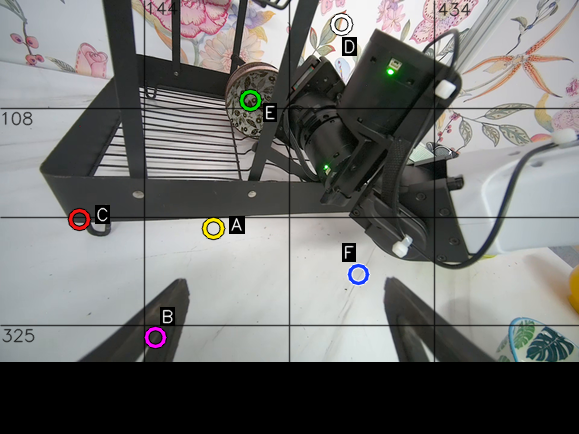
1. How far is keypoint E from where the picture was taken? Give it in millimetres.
318
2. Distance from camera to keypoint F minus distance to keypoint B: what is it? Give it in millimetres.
170
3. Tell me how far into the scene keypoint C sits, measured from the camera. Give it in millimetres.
161
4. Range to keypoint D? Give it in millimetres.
500
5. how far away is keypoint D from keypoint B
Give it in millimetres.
615
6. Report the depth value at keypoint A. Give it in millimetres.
229
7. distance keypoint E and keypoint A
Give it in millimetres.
190
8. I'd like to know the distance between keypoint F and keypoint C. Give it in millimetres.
274
